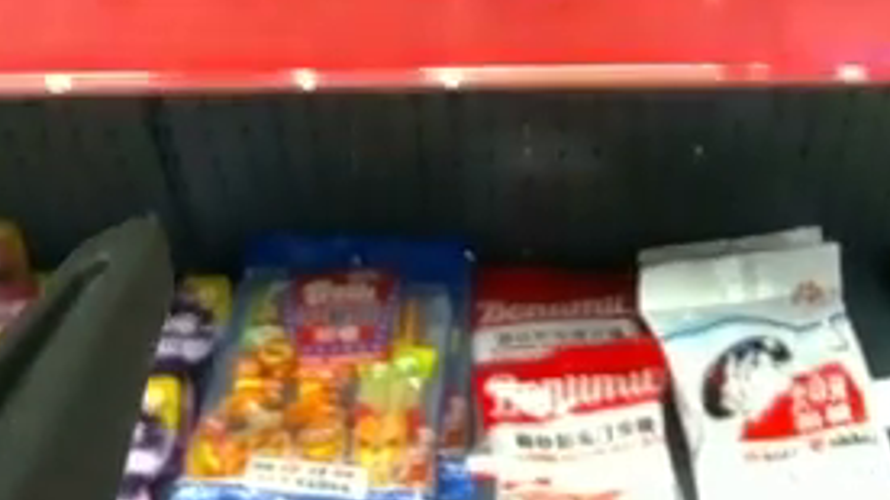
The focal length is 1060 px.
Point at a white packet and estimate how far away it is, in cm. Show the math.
Position in the image: (778, 398)
Opposite edges: (684, 431), (875, 382)
Apparent size = sqrt((875 - 684)^2 + (431 - 382)^2) = 197 px
Actual size: about 12.6 cm
Distance from the camera = focal length * actual size / apparent size = 1060 * 12.6 / 197 = 67.8 cm
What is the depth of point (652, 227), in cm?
78.9
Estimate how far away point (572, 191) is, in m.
0.768
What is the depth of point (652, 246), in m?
0.798
